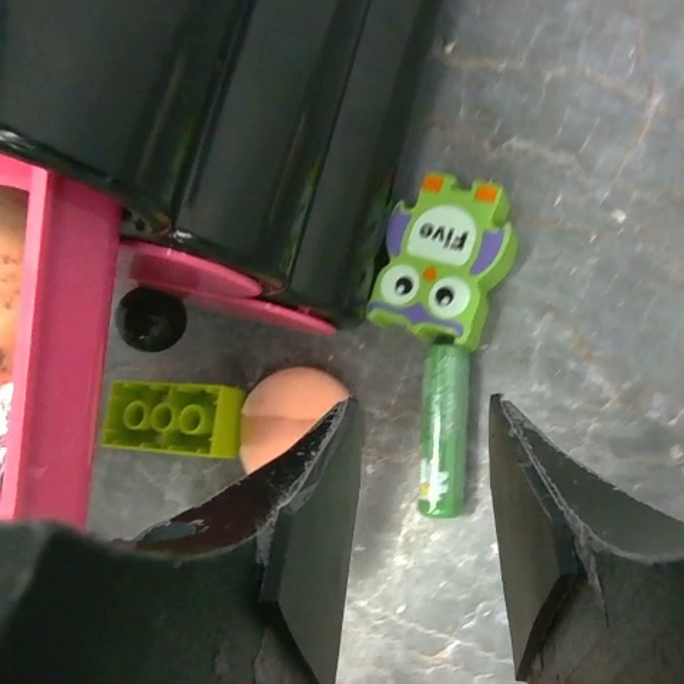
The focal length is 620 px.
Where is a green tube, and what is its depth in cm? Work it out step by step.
Position in the image: (448, 359)
Endpoints: (441, 518), (447, 344)
Apparent size = √((447 - 441)² + (518 - 344)²) = 174 px
Actual size ≈ 6.9 cm
Depth = focal length × actual size / apparent size = 620 × 6.9 / 174 = 24.6 cm
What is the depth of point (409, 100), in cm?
26.9
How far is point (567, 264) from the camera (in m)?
0.26
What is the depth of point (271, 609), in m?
0.07
